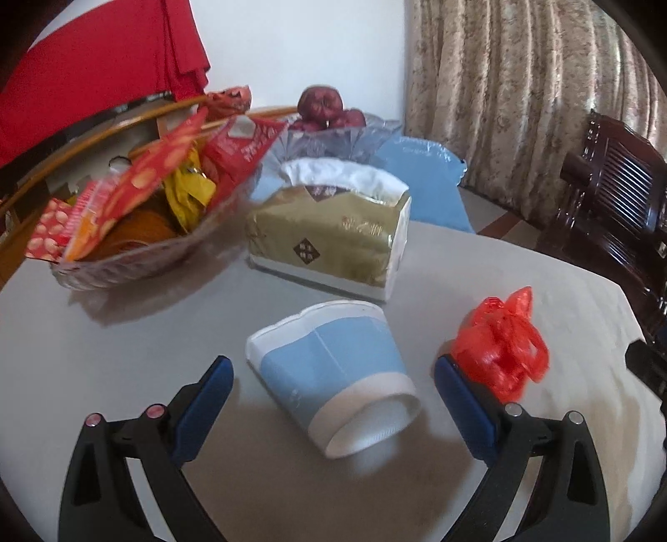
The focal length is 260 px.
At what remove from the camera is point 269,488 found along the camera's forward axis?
0.315 feet

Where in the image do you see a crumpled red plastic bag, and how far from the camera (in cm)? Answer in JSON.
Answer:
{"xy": [505, 350], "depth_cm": 10.8}

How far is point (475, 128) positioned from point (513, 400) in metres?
1.998

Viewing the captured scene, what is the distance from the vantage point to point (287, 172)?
7.63 inches

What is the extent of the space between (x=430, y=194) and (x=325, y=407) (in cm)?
34.3

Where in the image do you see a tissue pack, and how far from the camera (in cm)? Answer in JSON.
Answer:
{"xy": [329, 237], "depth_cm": 16.7}

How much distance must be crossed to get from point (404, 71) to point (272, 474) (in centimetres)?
254.1

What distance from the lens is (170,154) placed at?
14.7cm

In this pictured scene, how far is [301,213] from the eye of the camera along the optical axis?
0.567ft

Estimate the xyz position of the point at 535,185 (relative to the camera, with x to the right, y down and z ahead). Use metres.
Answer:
(1.361, -0.668, 1.234)

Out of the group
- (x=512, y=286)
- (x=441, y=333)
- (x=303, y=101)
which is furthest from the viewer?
(x=303, y=101)

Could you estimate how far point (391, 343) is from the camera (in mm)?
129

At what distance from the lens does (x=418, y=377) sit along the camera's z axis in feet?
0.467

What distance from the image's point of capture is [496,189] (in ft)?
4.955

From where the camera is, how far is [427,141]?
64.9 centimetres

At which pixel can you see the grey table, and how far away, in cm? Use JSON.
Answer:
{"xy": [125, 375], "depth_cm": 13.4}

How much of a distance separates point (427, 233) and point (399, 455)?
21.7 centimetres

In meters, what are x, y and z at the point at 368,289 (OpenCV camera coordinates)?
(0.024, 0.004, 0.178)

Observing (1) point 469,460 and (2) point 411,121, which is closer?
(1) point 469,460

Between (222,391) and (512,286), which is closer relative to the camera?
(222,391)
